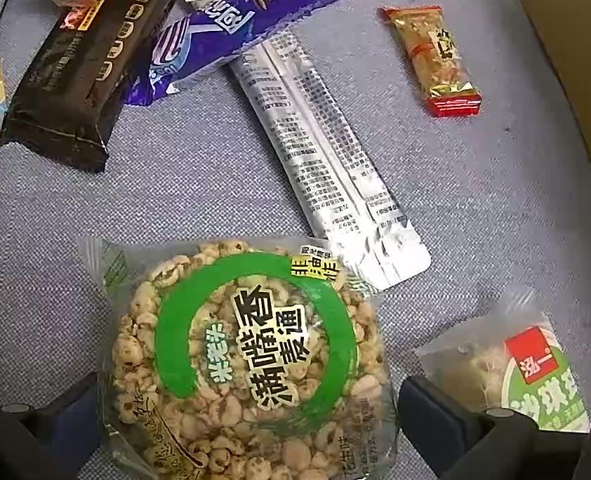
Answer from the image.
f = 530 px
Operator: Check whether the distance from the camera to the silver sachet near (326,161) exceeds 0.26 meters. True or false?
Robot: False.
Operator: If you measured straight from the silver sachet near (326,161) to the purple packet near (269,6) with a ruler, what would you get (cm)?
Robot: Around 6.3 centimeters, point to point.
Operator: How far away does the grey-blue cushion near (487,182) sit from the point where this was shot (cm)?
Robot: The camera is 22.2 centimeters from the grey-blue cushion near (487,182).
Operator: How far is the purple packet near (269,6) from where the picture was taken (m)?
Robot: Depth: 0.174 meters.
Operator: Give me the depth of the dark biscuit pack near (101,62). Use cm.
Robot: 19.1 centimeters.
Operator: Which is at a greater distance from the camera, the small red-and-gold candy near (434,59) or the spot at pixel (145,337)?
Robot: The small red-and-gold candy near (434,59) is further away.
